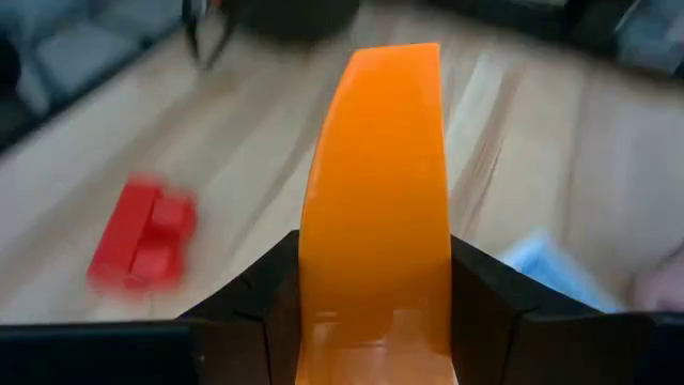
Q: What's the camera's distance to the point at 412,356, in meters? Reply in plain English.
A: 0.082 meters.
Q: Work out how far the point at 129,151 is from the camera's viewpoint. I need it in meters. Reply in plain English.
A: Looks like 0.256 meters.
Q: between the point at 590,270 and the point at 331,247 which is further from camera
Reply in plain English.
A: The point at 590,270 is more distant.
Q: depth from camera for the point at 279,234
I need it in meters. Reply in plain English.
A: Close to 0.222 meters.
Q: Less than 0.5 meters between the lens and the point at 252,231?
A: Yes.
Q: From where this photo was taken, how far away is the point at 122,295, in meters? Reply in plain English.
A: Roughly 0.195 meters.
